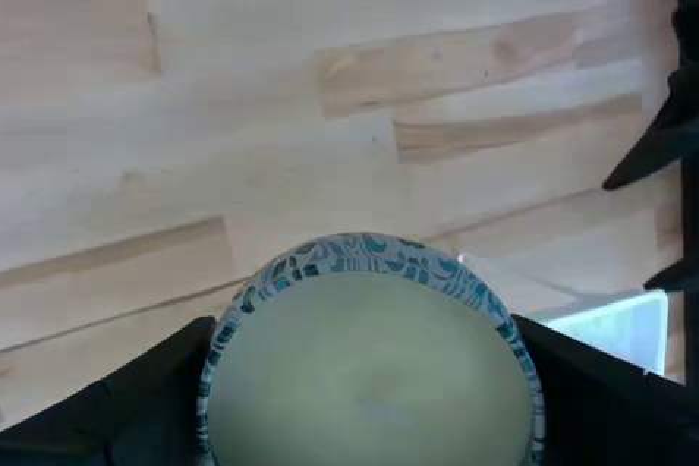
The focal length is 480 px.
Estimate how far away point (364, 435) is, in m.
0.09
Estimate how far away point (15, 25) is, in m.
0.25
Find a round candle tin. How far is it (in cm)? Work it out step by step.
Pixel: (370, 403)
Edges: (200, 380), (538, 380)
Size in pixels = 538 - 200 = 338 px
Physical size ≈ 5.9 cm
Distance from the camera = focal length × physical size / size in pixels = 480 × 5.9 / 338 = 8.4 cm
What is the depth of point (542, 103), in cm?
36.9
